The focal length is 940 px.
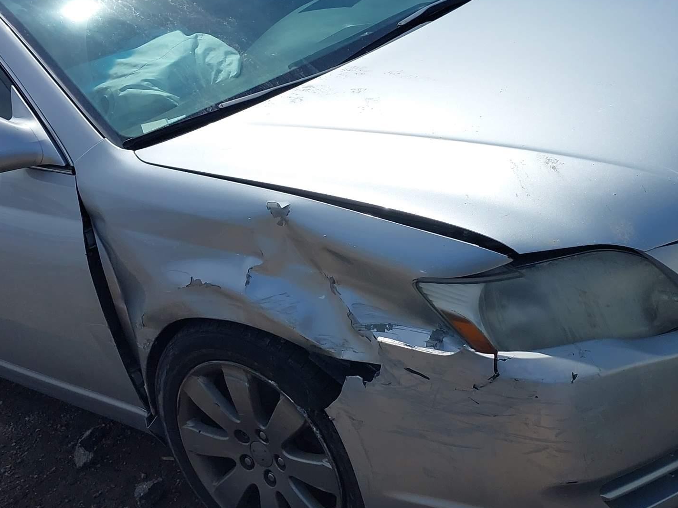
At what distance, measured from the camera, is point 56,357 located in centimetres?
300

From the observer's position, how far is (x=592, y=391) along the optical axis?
1.82 meters

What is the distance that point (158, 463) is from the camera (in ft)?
11.0

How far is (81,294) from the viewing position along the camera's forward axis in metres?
2.67

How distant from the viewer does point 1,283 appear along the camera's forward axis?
2965 millimetres

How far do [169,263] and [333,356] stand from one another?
546mm

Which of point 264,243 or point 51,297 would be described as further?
point 51,297

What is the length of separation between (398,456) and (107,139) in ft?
3.80

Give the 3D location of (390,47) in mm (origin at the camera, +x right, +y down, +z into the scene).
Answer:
(154, -613, 2779)

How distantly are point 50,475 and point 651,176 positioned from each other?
97.8 inches

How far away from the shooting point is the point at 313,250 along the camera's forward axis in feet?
6.80

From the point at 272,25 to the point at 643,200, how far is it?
1467 mm

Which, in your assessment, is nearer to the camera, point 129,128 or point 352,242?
point 352,242

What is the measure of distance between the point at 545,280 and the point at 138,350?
1248mm

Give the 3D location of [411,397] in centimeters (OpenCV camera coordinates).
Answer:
(15, 30, 198)

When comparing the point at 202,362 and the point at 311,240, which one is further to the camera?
the point at 202,362

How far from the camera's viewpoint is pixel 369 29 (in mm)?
2943

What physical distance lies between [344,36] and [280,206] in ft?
3.23

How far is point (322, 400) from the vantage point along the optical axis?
2173 mm

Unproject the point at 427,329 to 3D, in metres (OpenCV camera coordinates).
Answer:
(0.18, 0.15, 1.94)

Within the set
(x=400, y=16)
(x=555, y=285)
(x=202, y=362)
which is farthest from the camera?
(x=400, y=16)

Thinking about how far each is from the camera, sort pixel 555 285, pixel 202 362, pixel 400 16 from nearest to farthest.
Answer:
pixel 555 285, pixel 202 362, pixel 400 16

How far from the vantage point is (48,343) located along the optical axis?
2971 millimetres
